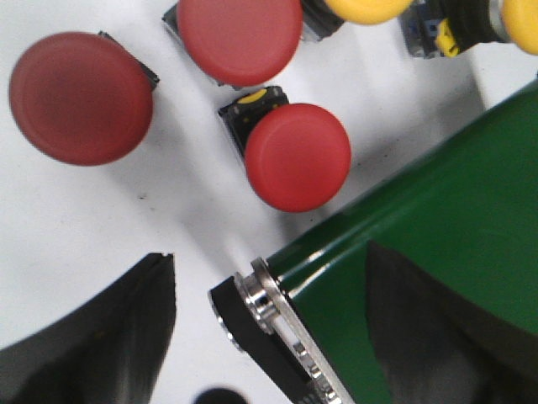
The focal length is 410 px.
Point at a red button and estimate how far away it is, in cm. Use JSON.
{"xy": [81, 100], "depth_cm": 11.8}
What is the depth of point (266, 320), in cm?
15.8
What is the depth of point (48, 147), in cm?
11.9
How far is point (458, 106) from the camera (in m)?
0.237
